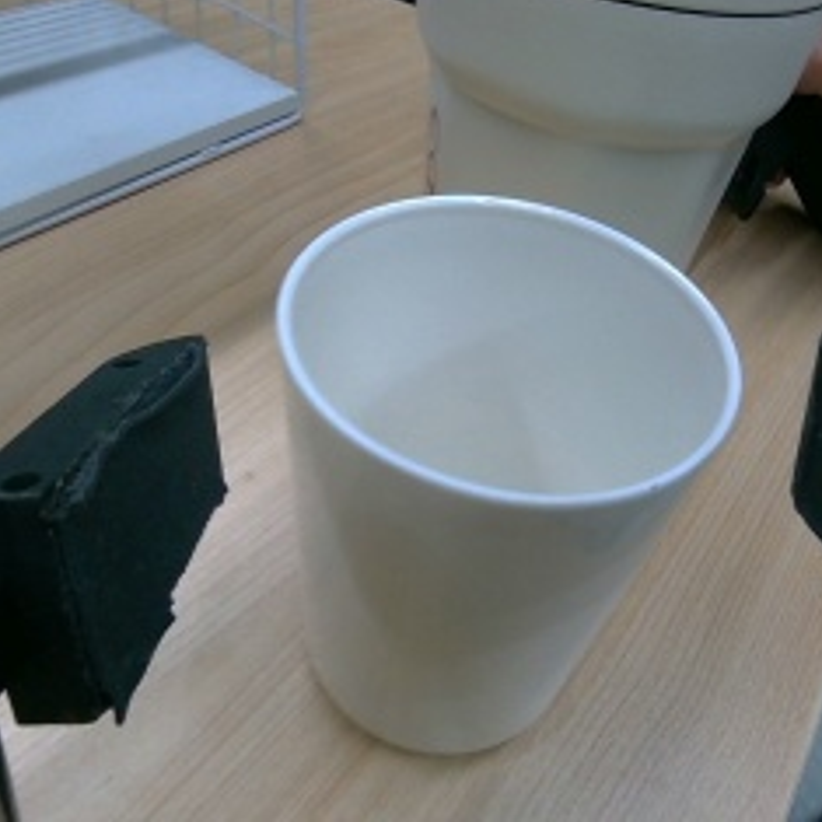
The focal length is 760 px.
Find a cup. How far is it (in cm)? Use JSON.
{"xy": [512, 369], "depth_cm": 15.8}
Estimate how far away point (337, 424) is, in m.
0.099
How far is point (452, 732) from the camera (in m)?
0.159
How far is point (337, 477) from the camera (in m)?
0.107
